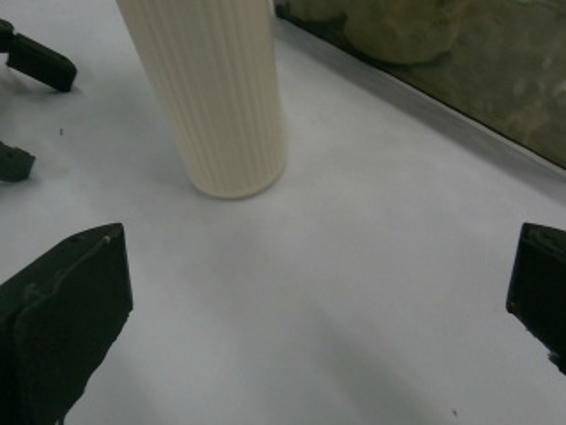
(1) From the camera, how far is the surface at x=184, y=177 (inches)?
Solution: 9 inches
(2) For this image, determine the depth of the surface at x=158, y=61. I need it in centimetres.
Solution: 15 centimetres
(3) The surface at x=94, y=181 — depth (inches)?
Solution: 9 inches
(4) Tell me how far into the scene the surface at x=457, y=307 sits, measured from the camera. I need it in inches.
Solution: 6 inches
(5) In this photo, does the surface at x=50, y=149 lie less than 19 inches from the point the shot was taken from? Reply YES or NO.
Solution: YES
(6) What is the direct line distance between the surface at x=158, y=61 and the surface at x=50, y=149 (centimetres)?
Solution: 14 centimetres
